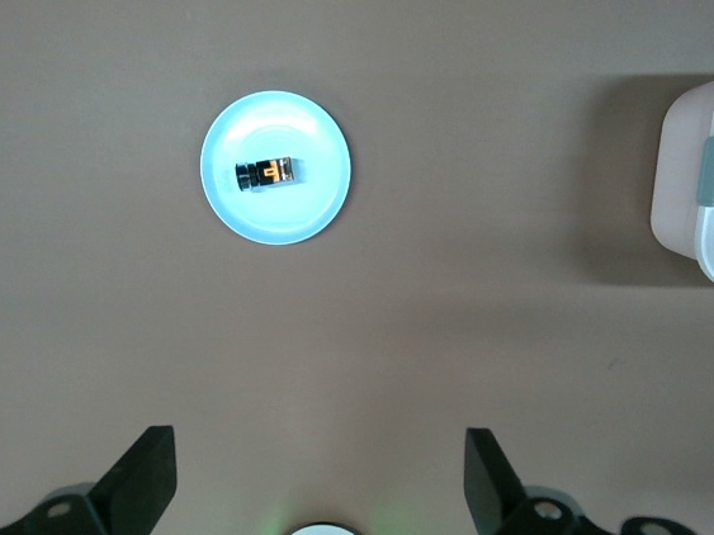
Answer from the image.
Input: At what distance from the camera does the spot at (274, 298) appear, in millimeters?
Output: 654 millimeters
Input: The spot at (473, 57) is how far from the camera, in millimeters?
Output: 585 millimeters
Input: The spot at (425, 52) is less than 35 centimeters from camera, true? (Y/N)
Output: N
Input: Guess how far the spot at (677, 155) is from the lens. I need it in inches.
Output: 21.3 inches
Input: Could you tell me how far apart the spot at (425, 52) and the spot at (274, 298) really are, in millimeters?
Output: 361 millimeters
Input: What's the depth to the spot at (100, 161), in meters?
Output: 0.625 meters
